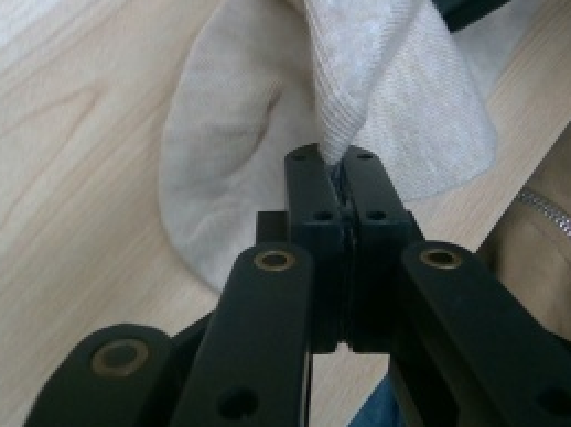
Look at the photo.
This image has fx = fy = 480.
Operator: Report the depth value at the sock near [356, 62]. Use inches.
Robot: 3.7
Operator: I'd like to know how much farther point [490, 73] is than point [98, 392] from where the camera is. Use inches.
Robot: 4.5
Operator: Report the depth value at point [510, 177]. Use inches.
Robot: 6.9
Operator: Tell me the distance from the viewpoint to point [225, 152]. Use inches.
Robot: 5.5
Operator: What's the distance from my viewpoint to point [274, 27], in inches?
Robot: 5.5
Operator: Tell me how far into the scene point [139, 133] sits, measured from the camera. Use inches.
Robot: 5.2
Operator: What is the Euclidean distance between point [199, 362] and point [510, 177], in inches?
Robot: 6.1
